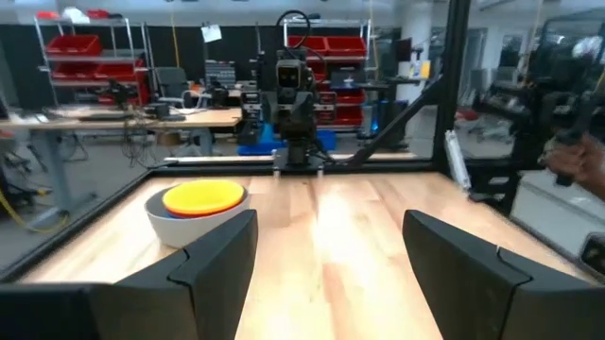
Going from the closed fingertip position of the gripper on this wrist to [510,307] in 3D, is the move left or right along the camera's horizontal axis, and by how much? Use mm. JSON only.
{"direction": "right", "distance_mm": 30}

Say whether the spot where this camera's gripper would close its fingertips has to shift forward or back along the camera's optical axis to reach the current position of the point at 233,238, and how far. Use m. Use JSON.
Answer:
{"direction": "back", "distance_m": 0.028}

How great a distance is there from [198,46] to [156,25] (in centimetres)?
61.8

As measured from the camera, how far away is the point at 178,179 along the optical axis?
749 millimetres

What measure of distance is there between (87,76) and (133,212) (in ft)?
12.835

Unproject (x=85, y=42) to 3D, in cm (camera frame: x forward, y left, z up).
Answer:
(357.2, 259.3, 154.8)

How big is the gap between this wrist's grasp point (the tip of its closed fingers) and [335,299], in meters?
0.276

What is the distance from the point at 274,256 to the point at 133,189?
1.383 feet

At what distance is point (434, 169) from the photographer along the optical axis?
2.680 ft

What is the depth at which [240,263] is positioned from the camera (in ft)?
0.287

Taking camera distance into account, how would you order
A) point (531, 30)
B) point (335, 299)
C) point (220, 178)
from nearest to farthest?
point (335, 299)
point (220, 178)
point (531, 30)

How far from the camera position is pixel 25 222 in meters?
2.488

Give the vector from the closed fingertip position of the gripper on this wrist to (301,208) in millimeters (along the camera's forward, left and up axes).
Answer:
(477, 18, -48)

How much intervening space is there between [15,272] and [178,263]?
0.469 m

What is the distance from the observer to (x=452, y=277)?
78 millimetres

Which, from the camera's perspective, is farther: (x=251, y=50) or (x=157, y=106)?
(x=251, y=50)

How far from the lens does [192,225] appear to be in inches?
16.49

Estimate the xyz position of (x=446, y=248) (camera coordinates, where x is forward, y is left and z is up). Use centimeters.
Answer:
(8.0, -3.7, -2.0)

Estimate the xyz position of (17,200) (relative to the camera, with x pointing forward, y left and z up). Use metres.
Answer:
(2.748, 2.610, -0.251)

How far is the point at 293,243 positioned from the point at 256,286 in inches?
4.35

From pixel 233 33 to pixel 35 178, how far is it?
3054mm

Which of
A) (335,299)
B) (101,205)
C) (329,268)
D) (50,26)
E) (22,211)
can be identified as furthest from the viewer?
(50,26)

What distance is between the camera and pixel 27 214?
8.682 feet

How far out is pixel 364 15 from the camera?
4.791 metres

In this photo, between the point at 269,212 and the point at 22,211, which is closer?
the point at 269,212

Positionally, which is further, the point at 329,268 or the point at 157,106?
the point at 157,106

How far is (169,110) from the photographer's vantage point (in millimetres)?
2484
